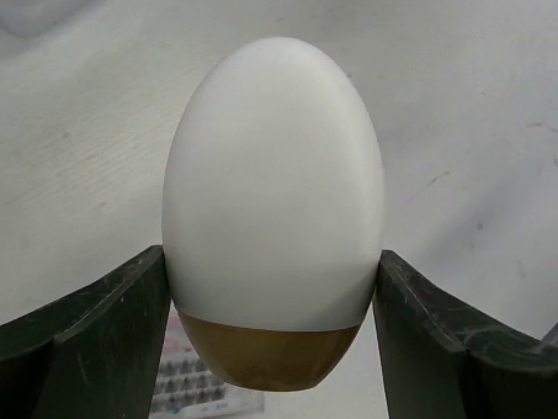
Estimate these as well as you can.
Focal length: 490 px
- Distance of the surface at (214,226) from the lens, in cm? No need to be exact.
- It's roughly 12 cm from the lens.
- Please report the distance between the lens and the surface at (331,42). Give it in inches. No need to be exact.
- It's roughly 12 in from the lens.
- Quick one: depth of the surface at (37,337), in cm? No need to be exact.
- 8 cm.
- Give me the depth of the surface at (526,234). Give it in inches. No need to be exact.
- It's 14 in away.
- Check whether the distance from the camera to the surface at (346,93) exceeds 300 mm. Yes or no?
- No
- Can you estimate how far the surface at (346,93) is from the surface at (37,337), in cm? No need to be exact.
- About 9 cm.
